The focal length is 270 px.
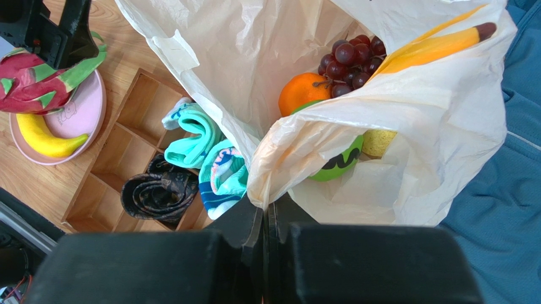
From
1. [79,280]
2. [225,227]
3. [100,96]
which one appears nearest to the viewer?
[79,280]

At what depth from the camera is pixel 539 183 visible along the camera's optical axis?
0.281 metres

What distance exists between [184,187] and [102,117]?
0.214 m

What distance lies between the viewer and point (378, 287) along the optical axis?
0.029 meters

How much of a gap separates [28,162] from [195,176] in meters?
0.376

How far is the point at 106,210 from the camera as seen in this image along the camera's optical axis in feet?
1.430

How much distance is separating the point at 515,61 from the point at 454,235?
8.14 inches

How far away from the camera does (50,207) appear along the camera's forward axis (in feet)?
1.544

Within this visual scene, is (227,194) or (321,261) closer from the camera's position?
(321,261)

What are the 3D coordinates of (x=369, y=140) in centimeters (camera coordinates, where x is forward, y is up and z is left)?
(26.9, 1.0, -10.1)

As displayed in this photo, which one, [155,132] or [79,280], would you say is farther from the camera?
[155,132]

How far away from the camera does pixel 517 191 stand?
0.947ft

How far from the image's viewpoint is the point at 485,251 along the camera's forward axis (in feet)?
0.949

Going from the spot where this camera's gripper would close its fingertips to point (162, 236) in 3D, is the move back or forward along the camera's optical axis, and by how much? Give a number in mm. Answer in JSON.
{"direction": "back", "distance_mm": 116}

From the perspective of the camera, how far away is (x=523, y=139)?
0.290 m

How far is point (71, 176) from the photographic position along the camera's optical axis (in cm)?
46.6

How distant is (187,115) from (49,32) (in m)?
0.191

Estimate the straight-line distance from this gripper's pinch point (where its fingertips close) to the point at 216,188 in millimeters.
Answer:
175

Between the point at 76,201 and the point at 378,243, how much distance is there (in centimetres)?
48.0

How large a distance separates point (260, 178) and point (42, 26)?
365 mm

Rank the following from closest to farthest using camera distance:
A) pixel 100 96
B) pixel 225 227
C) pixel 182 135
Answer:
pixel 225 227, pixel 182 135, pixel 100 96

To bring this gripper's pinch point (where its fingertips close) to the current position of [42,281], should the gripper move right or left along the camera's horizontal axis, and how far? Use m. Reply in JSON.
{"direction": "left", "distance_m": 0.025}

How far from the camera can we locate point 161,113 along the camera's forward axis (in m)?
0.430

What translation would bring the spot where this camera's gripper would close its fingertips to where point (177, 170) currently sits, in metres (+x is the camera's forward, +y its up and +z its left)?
(0.199, -0.008, 0.114)

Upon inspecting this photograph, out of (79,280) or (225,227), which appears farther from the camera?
(225,227)

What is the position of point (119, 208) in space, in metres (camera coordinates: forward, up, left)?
(0.431, -0.091, 0.235)

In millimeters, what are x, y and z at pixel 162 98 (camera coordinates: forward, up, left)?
(431, 84, 165)
